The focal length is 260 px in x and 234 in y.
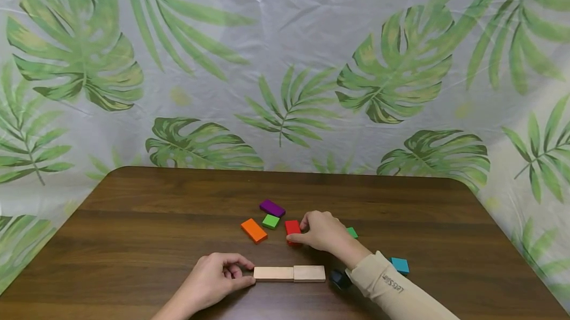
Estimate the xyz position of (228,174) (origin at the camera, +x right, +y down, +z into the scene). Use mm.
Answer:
(-156, 44, 724)

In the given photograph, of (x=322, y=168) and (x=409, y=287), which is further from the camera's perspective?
(x=322, y=168)

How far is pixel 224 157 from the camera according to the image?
0.688 meters

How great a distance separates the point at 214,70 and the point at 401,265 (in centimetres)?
56.5

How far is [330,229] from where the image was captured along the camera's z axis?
1.517ft

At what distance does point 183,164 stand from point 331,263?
1.574 ft

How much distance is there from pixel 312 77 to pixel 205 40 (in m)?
0.210

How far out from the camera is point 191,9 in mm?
437

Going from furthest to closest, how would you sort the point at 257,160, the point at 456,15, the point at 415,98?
the point at 257,160
the point at 415,98
the point at 456,15

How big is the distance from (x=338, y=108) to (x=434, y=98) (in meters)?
0.203

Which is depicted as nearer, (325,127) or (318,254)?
(318,254)

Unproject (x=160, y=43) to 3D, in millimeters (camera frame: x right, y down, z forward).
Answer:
(-230, -240, 485)

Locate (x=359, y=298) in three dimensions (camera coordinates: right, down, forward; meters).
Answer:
(0.129, 0.268, 0.449)

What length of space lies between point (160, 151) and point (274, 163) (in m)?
0.299

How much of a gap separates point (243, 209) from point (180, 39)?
410mm

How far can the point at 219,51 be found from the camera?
0.485 meters

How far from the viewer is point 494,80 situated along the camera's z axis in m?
0.514

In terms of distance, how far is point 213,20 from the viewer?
44.5 cm

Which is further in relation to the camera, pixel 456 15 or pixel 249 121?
pixel 249 121

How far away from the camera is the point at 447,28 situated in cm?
45.0

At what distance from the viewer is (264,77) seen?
518mm

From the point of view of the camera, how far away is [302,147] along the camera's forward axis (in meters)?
0.664

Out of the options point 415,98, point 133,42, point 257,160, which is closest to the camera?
point 133,42
